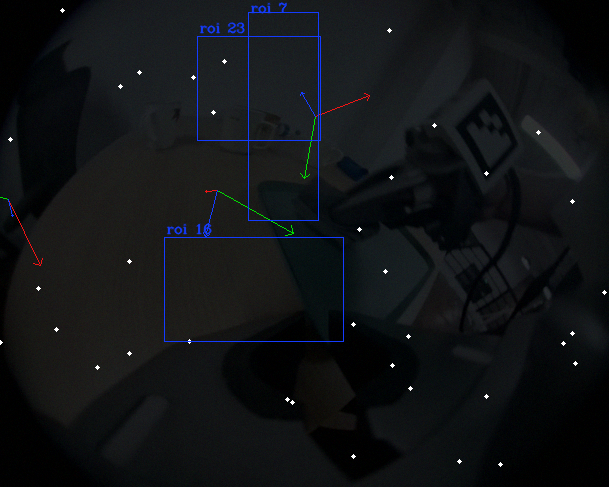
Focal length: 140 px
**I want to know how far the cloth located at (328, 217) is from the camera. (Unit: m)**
0.155 m

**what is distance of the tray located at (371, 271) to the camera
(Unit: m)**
0.182 m

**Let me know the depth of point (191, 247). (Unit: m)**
0.110 m

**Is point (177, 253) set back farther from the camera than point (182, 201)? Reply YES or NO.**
NO

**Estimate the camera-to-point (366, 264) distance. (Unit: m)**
0.187 m

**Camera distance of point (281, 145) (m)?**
0.463 m

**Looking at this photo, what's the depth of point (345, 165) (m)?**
0.519 m

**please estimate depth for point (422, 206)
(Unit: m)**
0.111 m

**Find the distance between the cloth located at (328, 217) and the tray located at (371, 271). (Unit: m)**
0.096 m

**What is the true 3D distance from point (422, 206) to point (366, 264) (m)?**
0.103 m

